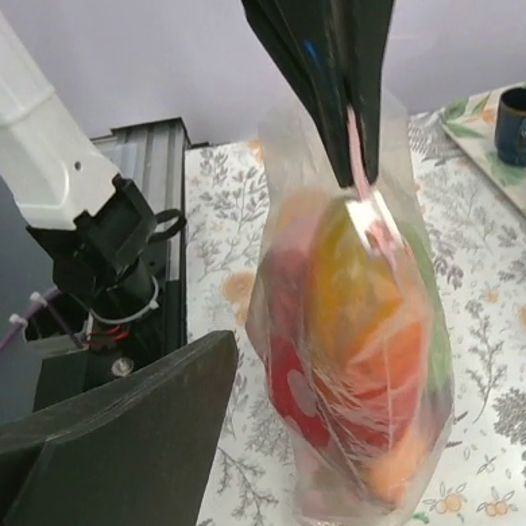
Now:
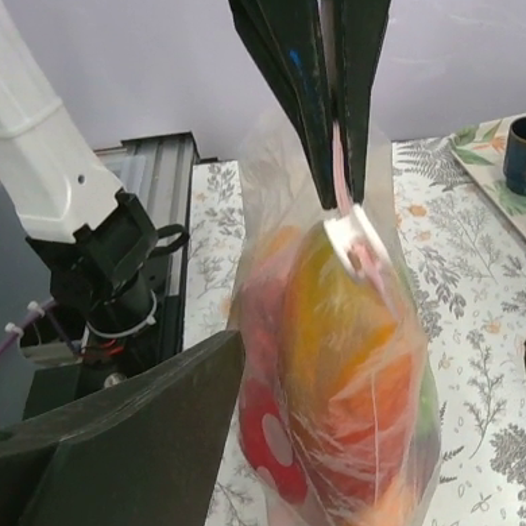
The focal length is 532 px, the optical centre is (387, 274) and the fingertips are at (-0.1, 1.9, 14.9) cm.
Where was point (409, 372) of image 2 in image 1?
[418, 338]
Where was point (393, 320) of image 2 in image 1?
[401, 294]
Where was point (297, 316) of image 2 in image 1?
[317, 283]
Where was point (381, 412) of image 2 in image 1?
[392, 373]
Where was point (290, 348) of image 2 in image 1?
[312, 313]
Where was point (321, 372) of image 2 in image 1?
[339, 337]
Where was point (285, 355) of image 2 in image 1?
[307, 318]
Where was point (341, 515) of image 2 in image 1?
[360, 460]
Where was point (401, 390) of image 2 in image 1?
[410, 354]
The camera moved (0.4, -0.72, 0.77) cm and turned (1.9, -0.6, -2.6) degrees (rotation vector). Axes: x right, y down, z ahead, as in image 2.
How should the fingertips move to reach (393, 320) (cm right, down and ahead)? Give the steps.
In image 1: (401, 294)
Lens distortion: small
With the camera's turn undone = (401, 294) rotated by (-1.9, 0.6, 2.6) degrees = (405, 312)
Disparity in x = 405 − 393 = 12 px
Pixels from centre = 405 − 387 = 18 px
Depth = (focal length × move right − pixels from centre × move ahead) ÷ disparity = (532 × 0.4 − 18 × 0.77) ÷ 12 = (212.8 − 13.86) ÷ 12 = 198.94 ÷ 12 = 16.6 cm
Right of the camera = (x − centre x) × depth ÷ focal length = (393 − 387) × 16.6 ÷ 532 = 0.2 cm
Down from the camera = (y − centre y) × depth ÷ focal length = (320 − 274) × 16.6 ÷ 532 = 1.4 cm
Offset = (right, down, depth) − fingertips = (0.2, 1.4, 16.6) − (-0.1, 1.9, 14.9) = (0.3, -0.5, 1.7) cm
If I closed now, would that point be between the fingertips? maybe
